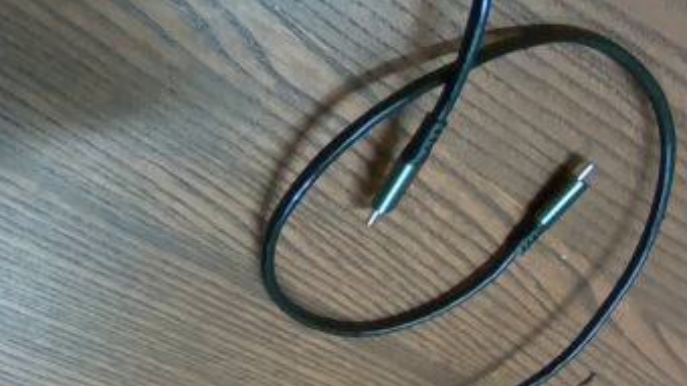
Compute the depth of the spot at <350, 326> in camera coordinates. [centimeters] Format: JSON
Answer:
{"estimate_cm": 25.6}
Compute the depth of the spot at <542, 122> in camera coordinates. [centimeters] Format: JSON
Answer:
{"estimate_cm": 24.5}
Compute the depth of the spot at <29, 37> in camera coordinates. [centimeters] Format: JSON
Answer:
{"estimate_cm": 15.9}
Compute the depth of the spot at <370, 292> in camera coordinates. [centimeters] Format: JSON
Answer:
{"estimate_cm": 25.4}
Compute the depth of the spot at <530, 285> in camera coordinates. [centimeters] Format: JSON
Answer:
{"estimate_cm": 29.0}
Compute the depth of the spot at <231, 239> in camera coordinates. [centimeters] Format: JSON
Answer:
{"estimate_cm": 21.6}
